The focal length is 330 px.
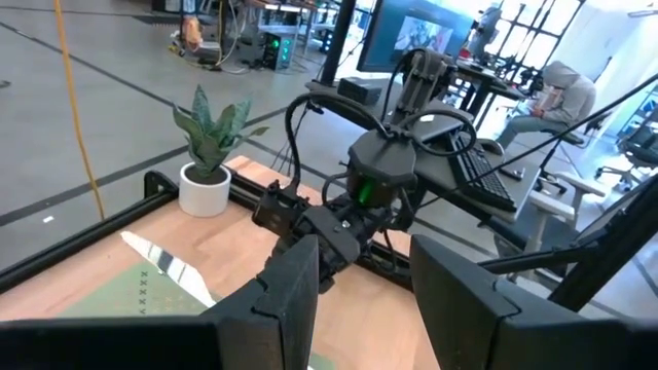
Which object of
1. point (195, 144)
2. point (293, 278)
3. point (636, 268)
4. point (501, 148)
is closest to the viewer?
point (293, 278)

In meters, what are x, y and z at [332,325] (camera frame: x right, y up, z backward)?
(0.001, -0.220, -0.533)

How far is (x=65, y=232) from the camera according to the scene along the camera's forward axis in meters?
1.566

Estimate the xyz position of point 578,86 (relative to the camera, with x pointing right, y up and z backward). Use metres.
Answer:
(2.320, 0.954, -3.095)

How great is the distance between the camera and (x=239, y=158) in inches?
34.72

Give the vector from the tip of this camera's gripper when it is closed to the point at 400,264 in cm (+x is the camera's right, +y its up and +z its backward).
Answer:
(13.0, -13.6, -56.6)

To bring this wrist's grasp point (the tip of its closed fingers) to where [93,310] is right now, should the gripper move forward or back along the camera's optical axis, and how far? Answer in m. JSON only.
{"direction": "forward", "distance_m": 0.184}

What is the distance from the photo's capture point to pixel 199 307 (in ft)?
1.070

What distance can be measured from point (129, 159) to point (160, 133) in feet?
1.550

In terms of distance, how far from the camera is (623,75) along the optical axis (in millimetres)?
3905

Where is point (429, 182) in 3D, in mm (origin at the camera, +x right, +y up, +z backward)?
(285, 17, -974)

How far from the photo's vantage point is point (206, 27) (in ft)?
15.346

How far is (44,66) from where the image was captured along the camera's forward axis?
9.828 ft

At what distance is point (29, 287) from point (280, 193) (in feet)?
1.304

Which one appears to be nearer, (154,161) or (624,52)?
(154,161)

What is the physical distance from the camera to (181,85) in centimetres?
349.9

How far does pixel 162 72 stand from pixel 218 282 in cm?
382.0

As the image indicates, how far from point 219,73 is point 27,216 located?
301.9 centimetres

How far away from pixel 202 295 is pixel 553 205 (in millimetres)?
1426

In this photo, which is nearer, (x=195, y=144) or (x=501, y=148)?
(x=195, y=144)

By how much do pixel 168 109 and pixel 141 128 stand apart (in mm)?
481

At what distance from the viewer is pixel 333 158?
305.6 centimetres

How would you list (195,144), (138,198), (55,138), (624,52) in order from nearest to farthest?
(195,144) < (138,198) < (55,138) < (624,52)

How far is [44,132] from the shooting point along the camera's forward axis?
85.85 inches

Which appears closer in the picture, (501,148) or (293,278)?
(293,278)

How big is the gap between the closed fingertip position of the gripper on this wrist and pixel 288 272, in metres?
0.038

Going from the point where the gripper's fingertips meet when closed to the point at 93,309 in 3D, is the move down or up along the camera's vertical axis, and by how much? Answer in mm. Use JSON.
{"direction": "down", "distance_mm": 90}
